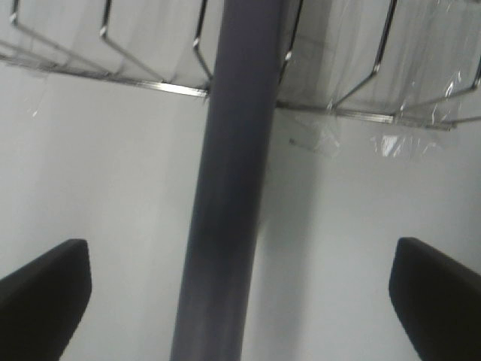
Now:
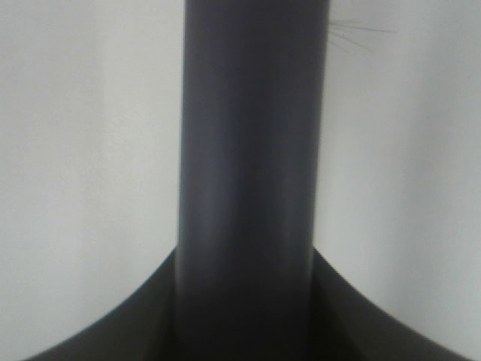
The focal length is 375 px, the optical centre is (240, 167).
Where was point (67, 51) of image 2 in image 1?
[112, 267]
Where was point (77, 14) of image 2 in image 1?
[125, 239]
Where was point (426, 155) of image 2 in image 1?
out of view
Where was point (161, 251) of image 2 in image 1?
out of view
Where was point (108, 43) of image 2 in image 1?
[148, 265]
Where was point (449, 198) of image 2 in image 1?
out of view
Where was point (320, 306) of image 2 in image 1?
on the gripper
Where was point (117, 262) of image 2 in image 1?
out of view
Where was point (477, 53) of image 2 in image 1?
out of view
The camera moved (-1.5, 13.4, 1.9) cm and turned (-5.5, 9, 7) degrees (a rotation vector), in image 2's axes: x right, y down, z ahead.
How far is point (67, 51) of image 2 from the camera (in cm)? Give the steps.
Same point in image 1: (112, 267)
Lens distortion: small
With the camera's turn undone = (112, 267) rotated by (5.5, -9, -7) degrees = (58, 254)
Shift in y = 254 - 51 = 203 px
Pixels from centre = 254 - 167 = 87 px
Depth = (focal length * move down - pixels from centre * move ahead) / shift = (375 * 13.4 - 87 * 1.9) / 203 = (5025 - 165.3) / 203 = 4859.7 / 203 = 23.9 cm
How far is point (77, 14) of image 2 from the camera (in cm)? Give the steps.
Same point in image 1: (125, 239)
Lens distortion: small
With the camera's turn undone = (125, 239) rotated by (5.5, -9, -7) degrees = (67, 223)
Shift in y = 223 - 14 = 209 px
Pixels from centre = 223 - 167 = 56 px
Depth = (focal length * move down - pixels from centre * move ahead) / shift = (375 * 13.4 - 56 * 1.9) / 209 = (5025 - 106.4) / 209 = 4918.6 / 209 = 23.5 cm
